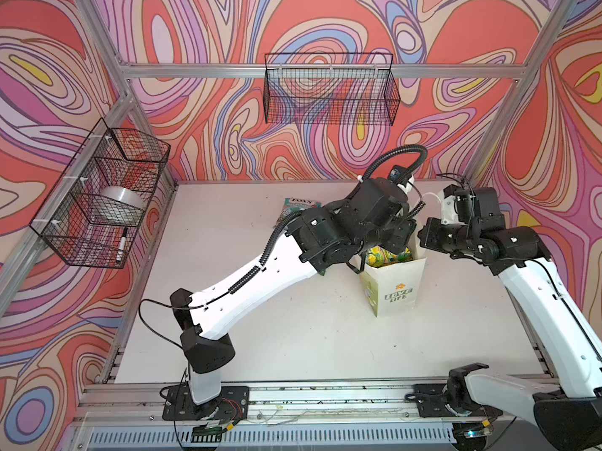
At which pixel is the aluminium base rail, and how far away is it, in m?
(283, 416), 0.737 m
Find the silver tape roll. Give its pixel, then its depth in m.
(123, 196), 0.748 m
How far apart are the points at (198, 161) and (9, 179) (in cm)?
64.7
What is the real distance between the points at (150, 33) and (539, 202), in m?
1.200
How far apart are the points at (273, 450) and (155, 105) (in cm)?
102.7
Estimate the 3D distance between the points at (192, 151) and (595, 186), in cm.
118.9
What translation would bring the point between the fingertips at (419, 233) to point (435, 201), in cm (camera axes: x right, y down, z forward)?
1.2, -7.8, -6.3
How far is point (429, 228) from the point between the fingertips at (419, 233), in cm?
11.1
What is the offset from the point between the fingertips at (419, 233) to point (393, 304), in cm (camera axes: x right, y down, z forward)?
-4.7, 19.2, 6.2
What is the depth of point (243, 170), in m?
1.231
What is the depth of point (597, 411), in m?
0.364
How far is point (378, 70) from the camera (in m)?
0.906
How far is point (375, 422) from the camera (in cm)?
72.8
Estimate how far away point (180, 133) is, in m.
1.104
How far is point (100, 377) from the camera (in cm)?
82.5
